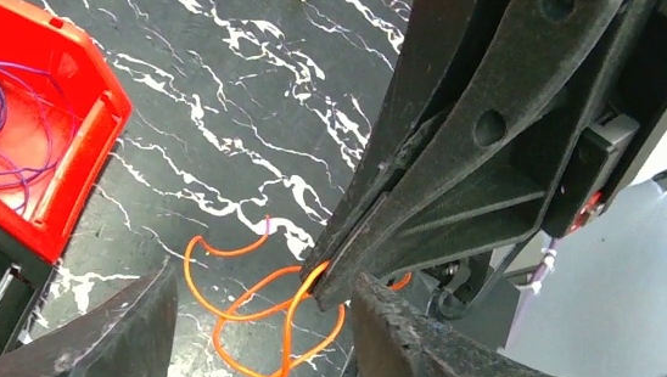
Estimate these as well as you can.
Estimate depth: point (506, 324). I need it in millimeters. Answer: 497 mm
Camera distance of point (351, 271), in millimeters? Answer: 166 mm
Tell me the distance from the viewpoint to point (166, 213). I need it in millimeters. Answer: 361 mm
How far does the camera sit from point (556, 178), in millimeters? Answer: 165 mm
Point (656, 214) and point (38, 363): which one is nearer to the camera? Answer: point (38, 363)
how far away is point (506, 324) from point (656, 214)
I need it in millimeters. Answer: 328 mm
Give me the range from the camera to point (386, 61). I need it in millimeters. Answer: 537 mm
